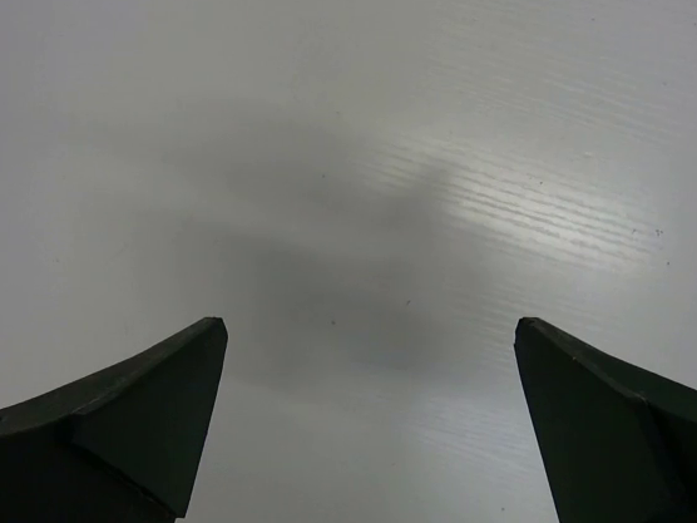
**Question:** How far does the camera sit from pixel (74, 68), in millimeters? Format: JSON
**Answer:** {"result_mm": 266}

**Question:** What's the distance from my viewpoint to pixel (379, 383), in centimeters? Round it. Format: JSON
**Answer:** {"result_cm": 26}

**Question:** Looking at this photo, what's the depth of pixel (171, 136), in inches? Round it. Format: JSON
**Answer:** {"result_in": 10}

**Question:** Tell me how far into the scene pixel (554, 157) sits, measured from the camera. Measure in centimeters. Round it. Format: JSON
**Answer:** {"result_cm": 23}

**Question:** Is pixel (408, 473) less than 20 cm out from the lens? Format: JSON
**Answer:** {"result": false}

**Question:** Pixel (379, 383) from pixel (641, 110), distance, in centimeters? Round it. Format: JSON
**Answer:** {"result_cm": 19}

